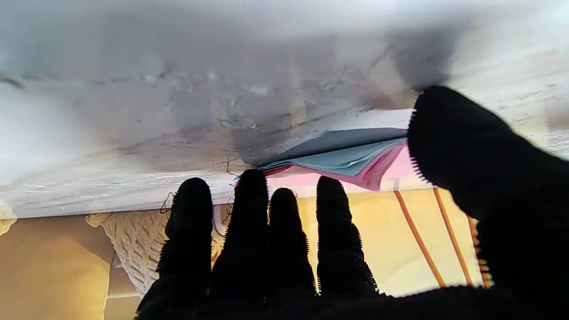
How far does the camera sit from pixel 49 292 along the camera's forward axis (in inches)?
15.52

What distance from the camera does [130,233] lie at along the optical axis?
1.450 feet

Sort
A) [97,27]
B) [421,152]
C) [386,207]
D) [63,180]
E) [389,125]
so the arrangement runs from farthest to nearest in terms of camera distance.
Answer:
[386,207], [63,180], [389,125], [421,152], [97,27]

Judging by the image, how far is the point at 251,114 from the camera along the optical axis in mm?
80

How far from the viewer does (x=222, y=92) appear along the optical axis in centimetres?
6.6

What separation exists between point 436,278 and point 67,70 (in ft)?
1.831

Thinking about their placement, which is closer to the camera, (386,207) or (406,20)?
(406,20)

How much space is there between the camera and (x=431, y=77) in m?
0.065

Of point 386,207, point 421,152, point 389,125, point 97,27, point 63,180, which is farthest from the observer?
point 386,207

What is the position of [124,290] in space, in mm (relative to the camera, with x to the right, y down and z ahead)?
(-267, 221, 405)

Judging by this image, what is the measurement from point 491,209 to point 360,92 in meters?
0.042

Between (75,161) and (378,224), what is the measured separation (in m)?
0.477

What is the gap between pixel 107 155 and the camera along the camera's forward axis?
112 mm

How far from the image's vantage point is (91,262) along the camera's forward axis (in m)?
0.420

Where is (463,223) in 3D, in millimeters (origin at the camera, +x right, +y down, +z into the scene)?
(364, 128, 486)

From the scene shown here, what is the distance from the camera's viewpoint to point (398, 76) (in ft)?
0.211

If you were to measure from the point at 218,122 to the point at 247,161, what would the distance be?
0.173ft

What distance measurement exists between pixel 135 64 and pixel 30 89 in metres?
0.030

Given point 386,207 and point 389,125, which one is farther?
point 386,207

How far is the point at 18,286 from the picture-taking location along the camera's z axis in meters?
0.394

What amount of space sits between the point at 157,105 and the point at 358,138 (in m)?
0.083

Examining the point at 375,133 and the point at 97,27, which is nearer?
the point at 97,27

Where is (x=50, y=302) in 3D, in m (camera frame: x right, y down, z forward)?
(-0.379, 0.232, 0.388)
